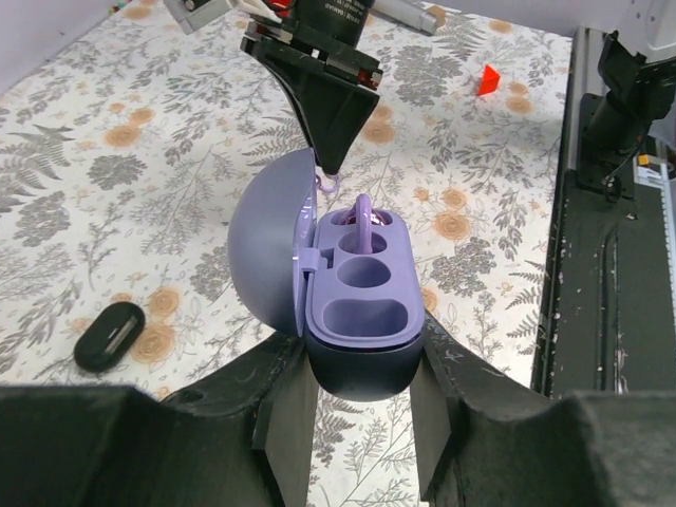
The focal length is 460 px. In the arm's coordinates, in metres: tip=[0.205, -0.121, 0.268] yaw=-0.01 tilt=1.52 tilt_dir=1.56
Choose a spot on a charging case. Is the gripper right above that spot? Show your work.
Charging case: pixel (336, 296)
Where the gripper would land: (364, 315)
Gap right in the picture ≈ -0.009 m
Gap up in the picture ≈ -0.019 m, ignoring height (the point only appears above the landing spot because of the viewpoint)
Picture right, in the arm's axes = (cos(yaw), sin(yaw)) = (cos(-0.01), sin(-0.01)) = (1.000, -0.010)
Picture up, in the arm's axes = (-sin(yaw), cos(yaw)) = (0.010, 1.000)
Move = gap right * picture right + gap up * picture up = -0.009 * (1.000, -0.010) + (-0.019) * (0.010, 1.000) = (-0.009, -0.019) m
Target = tip + move = (0.205, -0.121) + (-0.009, -0.019) = (0.196, -0.140) m
Distance to move = sqrt((-0.009)^2 + (-0.019)^2) = 0.021 m
Lined up (within 0.02 m)? 0.021 >= 0.02, so no
